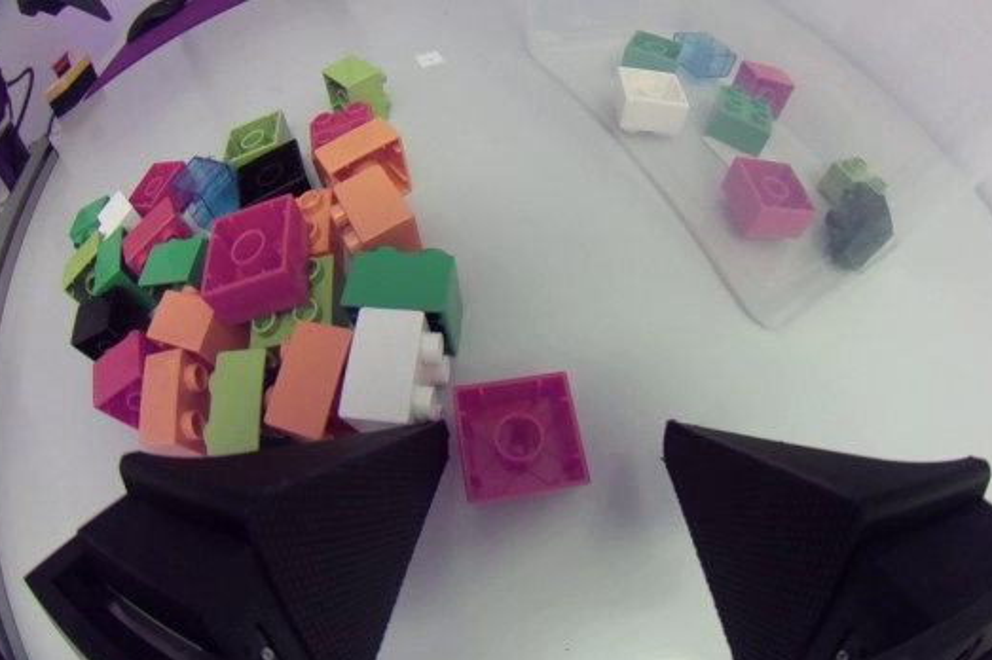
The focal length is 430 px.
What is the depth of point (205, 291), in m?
0.095
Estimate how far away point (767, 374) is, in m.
0.150
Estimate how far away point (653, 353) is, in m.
0.149
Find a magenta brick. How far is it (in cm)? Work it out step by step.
Pixel: (518, 437)
Endpoints: (508, 379), (527, 495)
Span in the image = √((527 − 508)² + (495 − 379)²) = 118 px
Physical span ≈ 3.1 cm
Distance = focal length × physical span / span in the image = 430 × 3.1 / 118 = 11.3 cm
